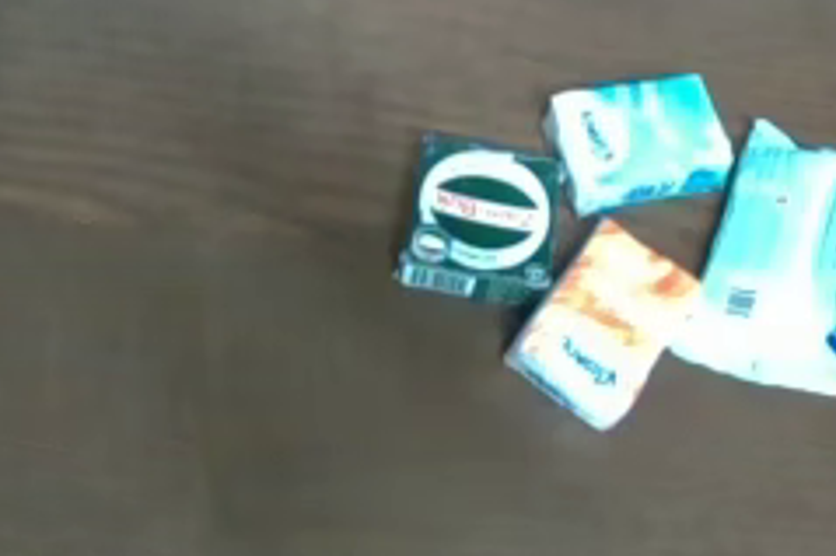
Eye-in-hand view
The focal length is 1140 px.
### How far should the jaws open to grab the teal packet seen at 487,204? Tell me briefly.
Side to side, the width of the teal packet seen at 487,204 is about 57 millimetres.

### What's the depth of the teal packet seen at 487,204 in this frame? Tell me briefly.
Along the camera's viewing axis, the teal packet seen at 487,204 is 481 millimetres out.

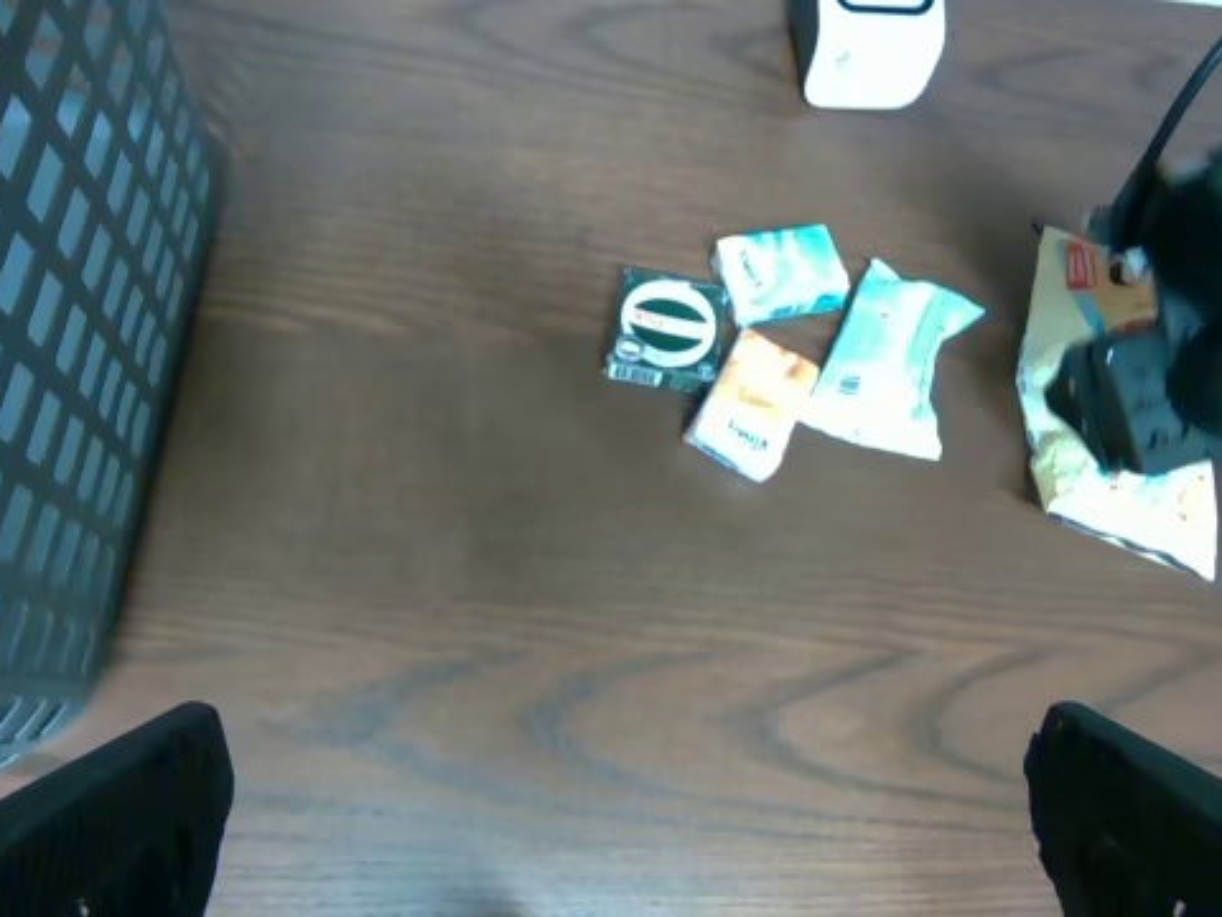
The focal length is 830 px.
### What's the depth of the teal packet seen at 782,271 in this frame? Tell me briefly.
Along the camera's viewing axis, the teal packet seen at 782,271 is 495 millimetres out.

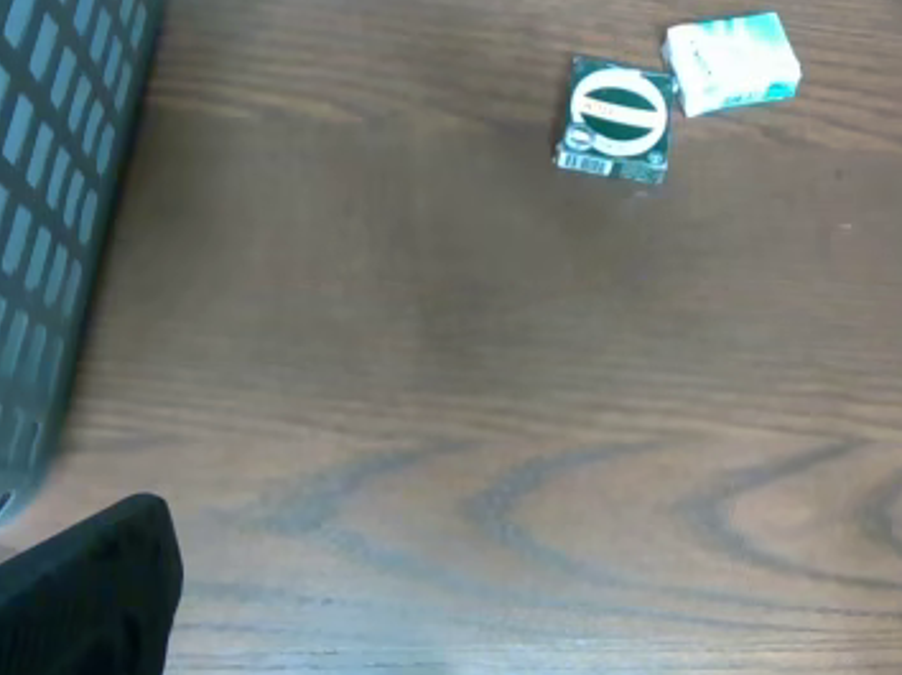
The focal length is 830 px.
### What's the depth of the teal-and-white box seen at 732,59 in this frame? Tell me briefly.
Along the camera's viewing axis, the teal-and-white box seen at 732,59 is 493 millimetres out.

